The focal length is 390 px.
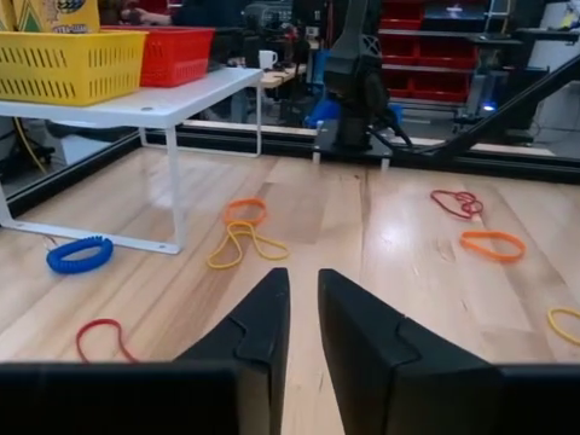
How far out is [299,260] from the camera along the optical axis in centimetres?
38.1

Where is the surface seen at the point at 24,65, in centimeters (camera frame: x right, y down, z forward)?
(-21.7, -12.4, 30.7)

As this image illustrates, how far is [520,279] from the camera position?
1.209 ft

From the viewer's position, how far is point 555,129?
3607 millimetres

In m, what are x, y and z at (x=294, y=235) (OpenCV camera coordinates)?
(0.004, 0.019, 0.424)

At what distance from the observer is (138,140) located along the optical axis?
0.666m

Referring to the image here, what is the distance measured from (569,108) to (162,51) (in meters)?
4.312

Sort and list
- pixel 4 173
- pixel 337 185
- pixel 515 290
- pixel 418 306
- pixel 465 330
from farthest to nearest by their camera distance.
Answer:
pixel 4 173, pixel 337 185, pixel 515 290, pixel 418 306, pixel 465 330

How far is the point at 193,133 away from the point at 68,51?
1.323 ft

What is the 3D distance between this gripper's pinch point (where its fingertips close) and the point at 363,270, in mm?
271

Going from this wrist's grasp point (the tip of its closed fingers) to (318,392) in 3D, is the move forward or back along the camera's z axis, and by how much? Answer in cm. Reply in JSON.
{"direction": "forward", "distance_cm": 13.6}

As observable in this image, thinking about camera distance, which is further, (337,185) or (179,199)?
(337,185)

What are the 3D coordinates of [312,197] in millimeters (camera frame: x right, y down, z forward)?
(28, -26, 511)

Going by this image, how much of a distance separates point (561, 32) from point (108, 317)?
3.941 metres

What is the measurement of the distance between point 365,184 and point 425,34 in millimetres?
3406

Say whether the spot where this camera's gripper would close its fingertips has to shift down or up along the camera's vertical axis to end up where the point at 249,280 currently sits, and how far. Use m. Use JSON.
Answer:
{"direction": "down", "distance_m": 0.036}

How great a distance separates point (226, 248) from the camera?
392mm

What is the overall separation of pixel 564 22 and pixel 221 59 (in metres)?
3.787

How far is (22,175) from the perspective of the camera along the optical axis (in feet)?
8.270

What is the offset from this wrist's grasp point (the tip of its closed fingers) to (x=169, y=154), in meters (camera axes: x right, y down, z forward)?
(-0.108, -0.075, 0.223)

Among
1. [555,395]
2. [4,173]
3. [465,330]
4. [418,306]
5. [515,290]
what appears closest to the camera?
[555,395]

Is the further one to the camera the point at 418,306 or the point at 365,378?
the point at 418,306

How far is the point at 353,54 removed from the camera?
0.551 meters

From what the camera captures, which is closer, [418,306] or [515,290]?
[418,306]

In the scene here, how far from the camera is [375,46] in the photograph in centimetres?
57.0

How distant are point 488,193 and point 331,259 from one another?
0.292 meters

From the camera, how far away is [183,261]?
1.209 feet
